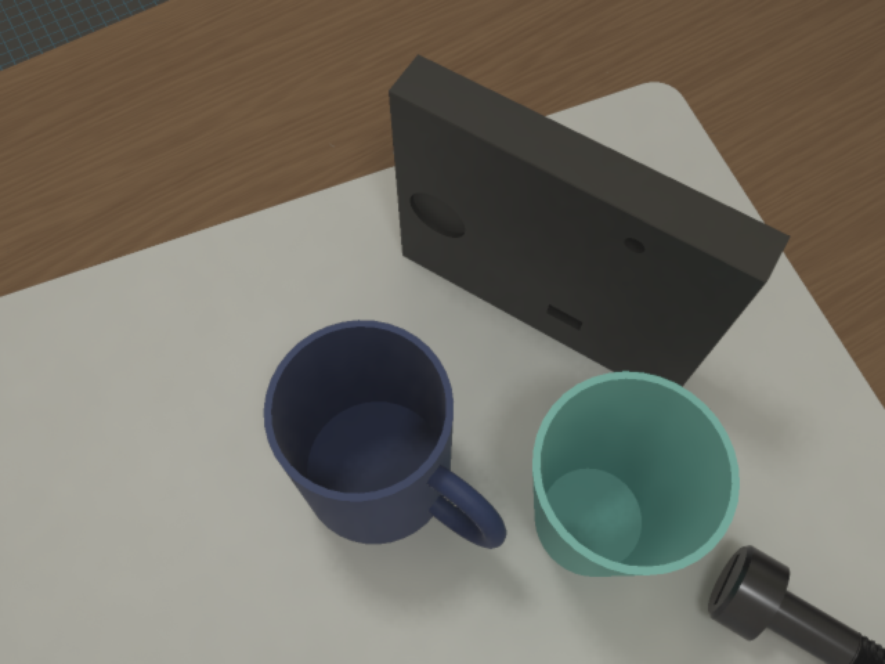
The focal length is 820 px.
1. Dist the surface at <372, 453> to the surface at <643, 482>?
13.3 centimeters
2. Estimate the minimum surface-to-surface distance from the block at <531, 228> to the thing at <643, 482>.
3.6 centimeters
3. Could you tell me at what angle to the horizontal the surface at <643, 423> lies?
83 degrees
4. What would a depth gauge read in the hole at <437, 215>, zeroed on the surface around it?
0.3 centimeters
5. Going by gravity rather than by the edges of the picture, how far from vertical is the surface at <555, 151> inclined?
90 degrees
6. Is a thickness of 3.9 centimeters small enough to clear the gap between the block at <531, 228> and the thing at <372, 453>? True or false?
true
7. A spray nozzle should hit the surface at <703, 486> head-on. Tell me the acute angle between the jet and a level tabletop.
7 degrees
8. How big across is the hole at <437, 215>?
3.2 centimeters
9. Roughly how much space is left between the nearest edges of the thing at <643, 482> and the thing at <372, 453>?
1.5 centimeters
